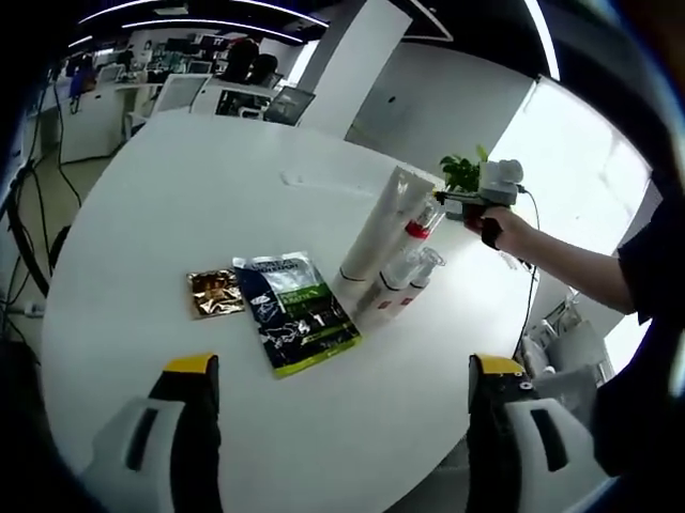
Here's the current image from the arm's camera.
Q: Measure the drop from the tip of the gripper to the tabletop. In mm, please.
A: 117 millimeters
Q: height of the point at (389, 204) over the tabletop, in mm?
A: 147 millimeters
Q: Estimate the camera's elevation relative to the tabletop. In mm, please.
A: 226 millimeters
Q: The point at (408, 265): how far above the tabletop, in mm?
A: 112 millimeters
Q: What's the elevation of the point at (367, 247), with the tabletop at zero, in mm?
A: 88 millimeters
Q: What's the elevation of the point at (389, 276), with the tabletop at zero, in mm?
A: 89 millimeters
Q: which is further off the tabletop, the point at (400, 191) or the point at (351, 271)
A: The point at (400, 191)
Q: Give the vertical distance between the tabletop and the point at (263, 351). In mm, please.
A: 0 millimeters
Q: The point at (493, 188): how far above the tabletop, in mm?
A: 226 millimeters
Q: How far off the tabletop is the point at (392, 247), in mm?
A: 97 millimeters
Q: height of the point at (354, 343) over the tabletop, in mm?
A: 0 millimeters
